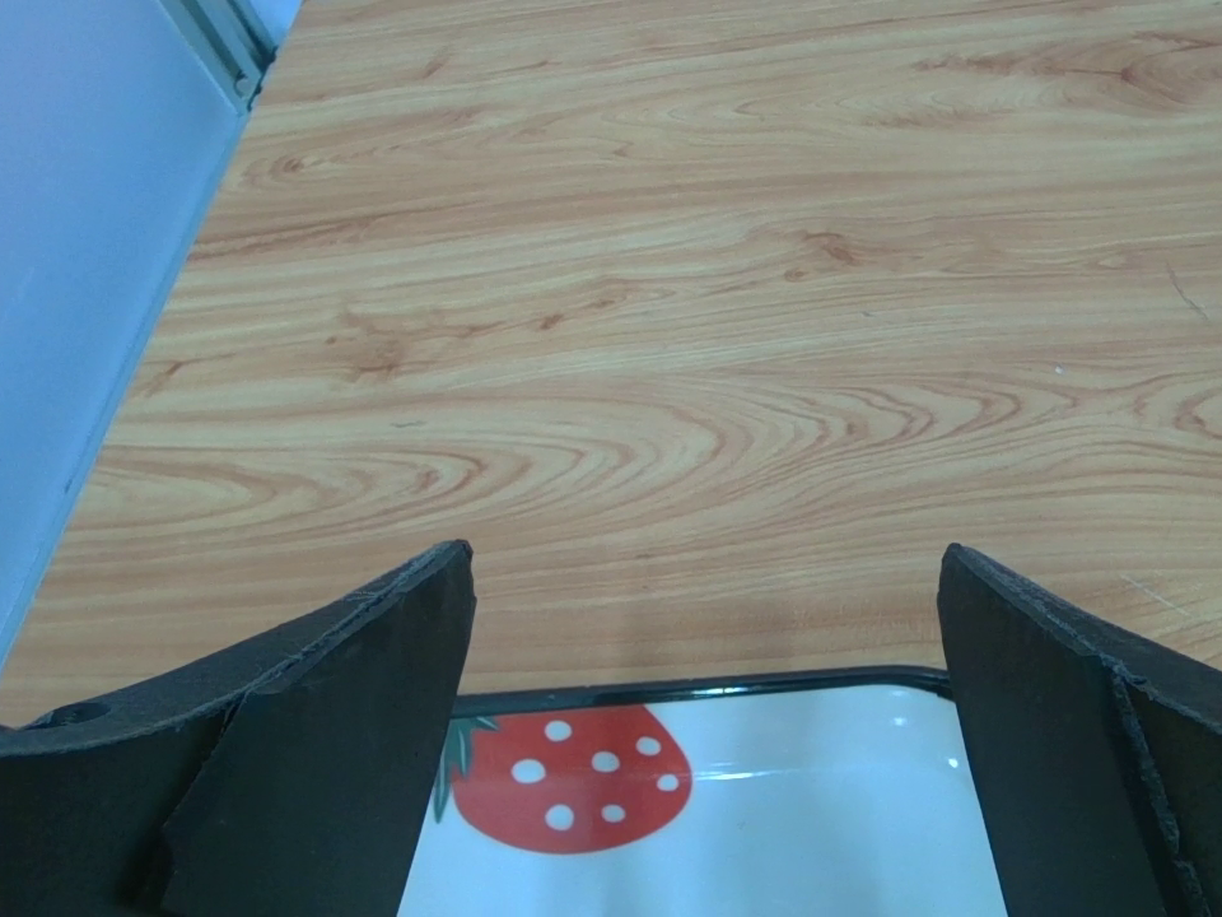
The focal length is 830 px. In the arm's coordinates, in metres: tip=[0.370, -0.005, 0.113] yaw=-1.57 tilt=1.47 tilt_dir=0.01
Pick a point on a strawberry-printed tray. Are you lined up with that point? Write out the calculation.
Strawberry-printed tray: at (766, 797)
Where the gripper would land, going straight down: (752, 722)
Gap right in the picture ≈ 0.003 m
Gap up in the picture ≈ -0.018 m
Picture right, in the arm's axes = (cos(yaw), sin(yaw)) = (cos(-1.57), sin(-1.57)) = (0.001, -1.000)
Picture up, in the arm's axes = (-sin(yaw), cos(yaw)) = (1.000, 0.001)
Move = gap right × picture right + gap up × picture up = 0.003 × (0.001, -1.000) + (-0.018) × (1.000, 0.001) = (-0.018, -0.003) m
Goal = tip + move = (0.370, -0.005) + (-0.018, -0.003) = (0.352, -0.008) m
Length of the move = √((-0.018)² + (-0.003)²) = 0.018 m
Lined up (within 0.02 m)? 0.018 < 0.02, so yes
